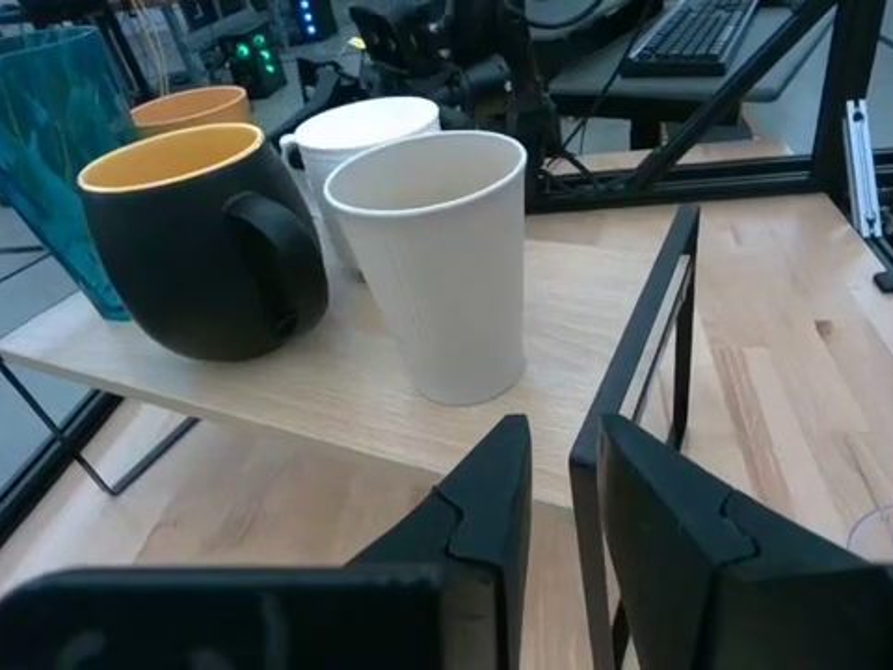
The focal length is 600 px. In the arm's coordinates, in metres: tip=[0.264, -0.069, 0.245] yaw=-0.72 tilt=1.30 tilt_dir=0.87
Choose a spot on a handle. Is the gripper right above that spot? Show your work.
Handle: at (278, 244)
Where the gripper would land: below the picture
Offset right in the picture ≈ -0.115 m
Offset up in the picture ≈ 0.161 m
Picture right, in the arm's axes = (cos(yaw), sin(yaw)) = (cos(-0.72), sin(-0.72)) = (0.752, -0.659)
Picture up, in the arm's axes = (-sin(yaw), cos(yaw)) = (0.659, 0.752)
Move = offset right * picture right + offset up * picture up = -0.115 * (0.752, -0.659) + 0.161 * (0.659, 0.752) = (0.020, 0.197) m
New position = tip + move = (0.264, -0.069) + (0.020, 0.197) = (0.284, 0.128) m
Distance to move = sqrt(0.020^2 + 0.197^2) = 0.198 m
Lined up (within 0.02 m)? 0.198 >= 0.02, so no
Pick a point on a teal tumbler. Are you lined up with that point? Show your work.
Teal tumbler: at (23, 92)
Where the gripper would land: below the picture
Offset right in the picture ≈ -0.255 m
Offset up in the picture ≈ 0.242 m
Picture right, in the arm's axes = (cos(yaw), sin(yaw)) = (cos(-0.72), sin(-0.72)) = (0.752, -0.659)
Picture up, in the arm's axes = (-sin(yaw), cos(yaw)) = (0.659, 0.752)
Move = offset right * picture right + offset up * picture up = -0.255 * (0.752, -0.659) + 0.242 * (0.659, 0.752) = (-0.032, 0.350) m
New position = tip + move = (0.264, -0.069) + (-0.032, 0.350) = (0.232, 0.281) m
Distance to move = sqrt((-0.032)^2 + 0.350^2) = 0.351 m
Lined up (within 0.02 m)? 0.351 >= 0.02, so no
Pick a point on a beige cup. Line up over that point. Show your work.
Beige cup: at (203, 105)
Where the gripper would land: below the picture
Offset right in the picture ≈ -0.222 m
Offset up in the picture ≈ 0.353 m
Picture right, in the arm's axes = (cos(yaw), sin(yaw)) = (cos(-0.72), sin(-0.72)) = (0.752, -0.659)
Picture up, in the arm's axes = (-sin(yaw), cos(yaw)) = (0.659, 0.752)
Move = offset right * picture right + offset up * picture up = -0.222 * (0.752, -0.659) + 0.353 * (0.659, 0.752) = (0.066, 0.412) m
New position = tip + move = (0.264, -0.069) + (0.066, 0.412) = (0.330, 0.343) m
Distance to move = sqrt(0.066^2 + 0.412^2) = 0.417 m
Lined up to begin with (within 0.02 m)? 0.417 >= 0.02, so no
